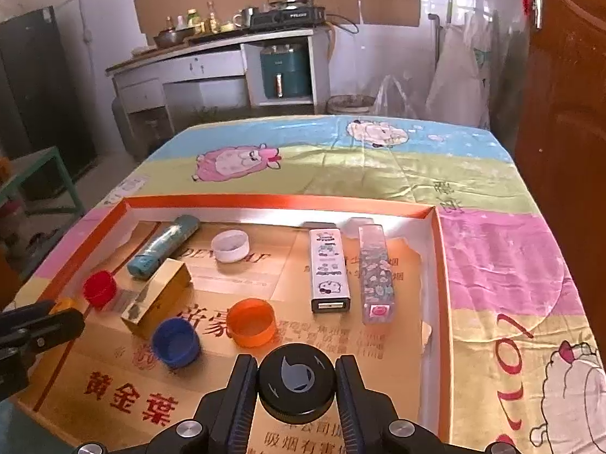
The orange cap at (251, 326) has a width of three centimetres.
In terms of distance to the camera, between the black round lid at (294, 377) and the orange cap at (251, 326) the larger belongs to the orange cap.
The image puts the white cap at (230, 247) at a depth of twenty-seven centimetres.
